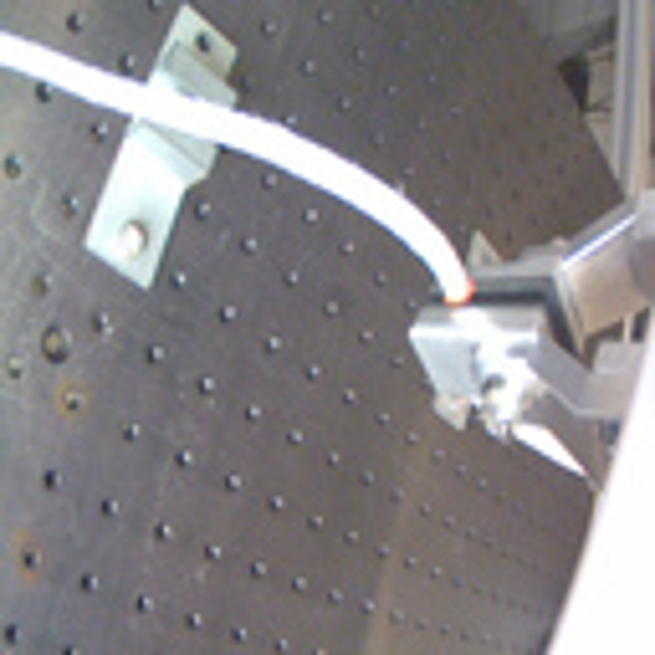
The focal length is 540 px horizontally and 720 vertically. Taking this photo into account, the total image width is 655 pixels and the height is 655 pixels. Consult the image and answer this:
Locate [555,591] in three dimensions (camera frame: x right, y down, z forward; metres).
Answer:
(0.199, 0.170, 0.412)

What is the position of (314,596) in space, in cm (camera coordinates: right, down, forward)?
(-0.4, 10.3, 26.0)

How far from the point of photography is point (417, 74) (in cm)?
29.8

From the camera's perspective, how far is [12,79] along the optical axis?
173 millimetres

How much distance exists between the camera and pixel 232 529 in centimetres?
23.3

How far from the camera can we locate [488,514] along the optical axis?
346mm

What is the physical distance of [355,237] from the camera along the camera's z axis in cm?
27.2

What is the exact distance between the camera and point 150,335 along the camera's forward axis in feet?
0.686

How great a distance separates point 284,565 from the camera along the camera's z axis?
9.79 inches

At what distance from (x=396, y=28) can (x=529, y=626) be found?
0.349 meters

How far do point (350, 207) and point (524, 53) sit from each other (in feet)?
0.668

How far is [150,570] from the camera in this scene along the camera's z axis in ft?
0.686

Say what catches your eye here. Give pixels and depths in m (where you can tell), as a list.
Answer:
- clip (161, 161): 0.202 m
- cable (314, 181)

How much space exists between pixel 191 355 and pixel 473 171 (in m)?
0.204

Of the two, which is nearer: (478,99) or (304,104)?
(304,104)

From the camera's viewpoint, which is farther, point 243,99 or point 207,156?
point 243,99

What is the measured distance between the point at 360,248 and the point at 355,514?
104mm
